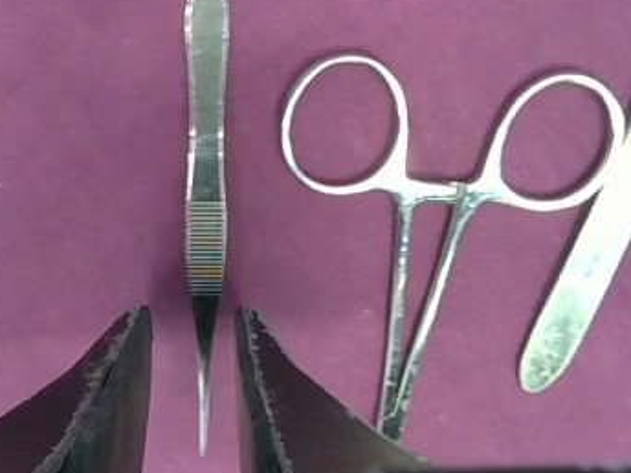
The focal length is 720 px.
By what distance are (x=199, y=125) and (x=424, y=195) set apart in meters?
0.047

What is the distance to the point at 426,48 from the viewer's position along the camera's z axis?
133mm

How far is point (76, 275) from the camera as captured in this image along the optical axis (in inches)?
5.95

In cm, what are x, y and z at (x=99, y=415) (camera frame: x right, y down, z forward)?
(-2.7, 2.3, 8.9)

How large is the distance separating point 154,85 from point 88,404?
0.065 metres

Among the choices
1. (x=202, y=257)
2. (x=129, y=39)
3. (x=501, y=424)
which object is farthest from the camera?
(x=501, y=424)

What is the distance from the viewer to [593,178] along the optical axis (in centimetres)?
14.6

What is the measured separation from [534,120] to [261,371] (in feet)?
0.240

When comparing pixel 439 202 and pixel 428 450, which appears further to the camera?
pixel 428 450

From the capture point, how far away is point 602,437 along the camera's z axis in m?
0.180

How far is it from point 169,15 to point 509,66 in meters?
0.063

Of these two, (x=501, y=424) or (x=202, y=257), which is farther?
(x=501, y=424)

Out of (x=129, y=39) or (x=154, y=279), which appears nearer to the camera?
(x=129, y=39)

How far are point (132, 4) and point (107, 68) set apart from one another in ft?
0.044

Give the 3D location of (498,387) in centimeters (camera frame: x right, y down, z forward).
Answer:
(4.1, 3.4, 17.1)

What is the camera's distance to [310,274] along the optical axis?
154 millimetres

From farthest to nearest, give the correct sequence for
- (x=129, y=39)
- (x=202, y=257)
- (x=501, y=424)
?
(x=501, y=424), (x=202, y=257), (x=129, y=39)

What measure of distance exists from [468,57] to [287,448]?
0.275ft

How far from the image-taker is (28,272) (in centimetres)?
15.0

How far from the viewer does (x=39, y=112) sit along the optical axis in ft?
0.438

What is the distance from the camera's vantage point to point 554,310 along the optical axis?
161 mm

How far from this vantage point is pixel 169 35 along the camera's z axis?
0.128m

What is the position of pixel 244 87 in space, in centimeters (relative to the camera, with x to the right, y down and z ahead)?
(-1.4, -2.8, 13.4)
